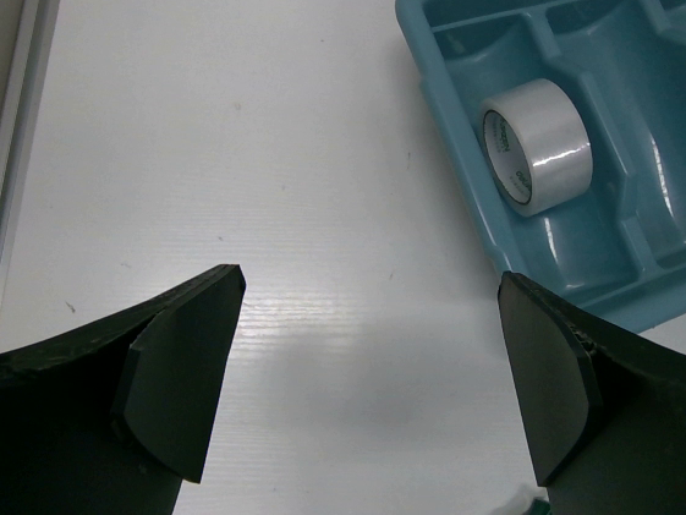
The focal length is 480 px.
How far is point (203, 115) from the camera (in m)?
0.402
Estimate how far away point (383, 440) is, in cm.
36.5
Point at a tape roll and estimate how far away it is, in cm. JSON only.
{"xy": [537, 144], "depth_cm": 33.8}
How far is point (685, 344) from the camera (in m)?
0.425
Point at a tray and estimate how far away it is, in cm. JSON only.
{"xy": [653, 25], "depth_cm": 44.3}
